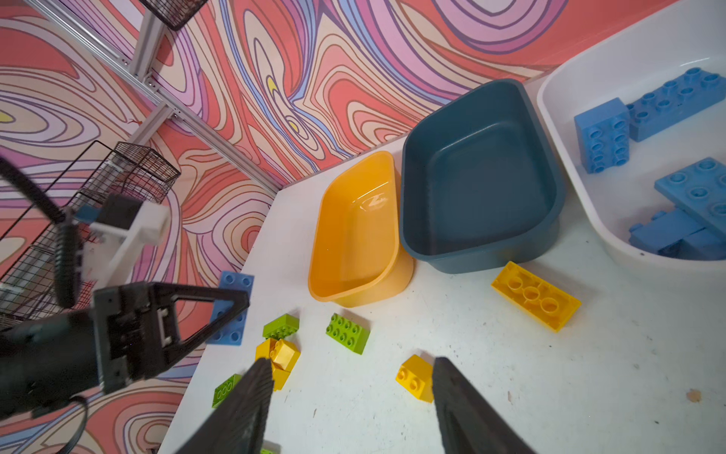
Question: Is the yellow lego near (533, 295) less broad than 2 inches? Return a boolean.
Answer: True

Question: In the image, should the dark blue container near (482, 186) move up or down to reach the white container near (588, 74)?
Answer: Up

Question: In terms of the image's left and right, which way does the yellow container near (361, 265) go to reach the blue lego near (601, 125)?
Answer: Right

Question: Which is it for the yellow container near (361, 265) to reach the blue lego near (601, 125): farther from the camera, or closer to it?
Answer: Closer

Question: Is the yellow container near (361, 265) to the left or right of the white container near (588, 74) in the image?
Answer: Left

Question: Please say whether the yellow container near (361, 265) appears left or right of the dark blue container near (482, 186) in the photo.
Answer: Left

